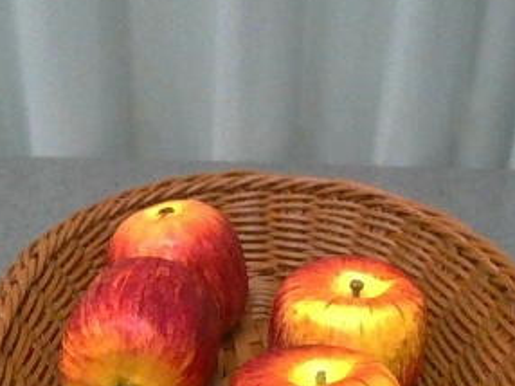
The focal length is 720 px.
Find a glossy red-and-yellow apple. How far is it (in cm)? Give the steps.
Position in the image: (184, 229)
Endpoints: (130, 215), (247, 286)
Size in pixels = √((247 − 130)² + (286 − 215)²) = 137 px
True size ≈ 6.8 cm
Distance from the camera = focal length × true size / size in pixels = 720 × 6.8 / 137 = 35.7 cm
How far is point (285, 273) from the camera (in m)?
0.425
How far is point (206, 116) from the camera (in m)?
0.624
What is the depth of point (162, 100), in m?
0.645
